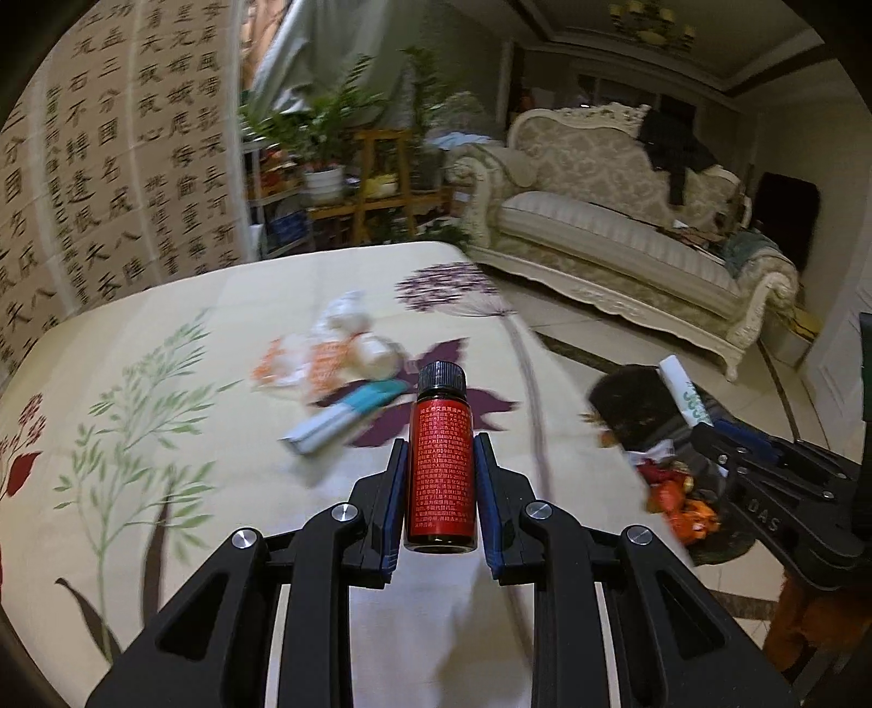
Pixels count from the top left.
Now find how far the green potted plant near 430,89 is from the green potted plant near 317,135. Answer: roughly 19.0 inches
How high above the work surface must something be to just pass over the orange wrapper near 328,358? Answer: roughly 0.9 inches
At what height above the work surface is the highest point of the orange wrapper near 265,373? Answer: roughly 0.7 inches
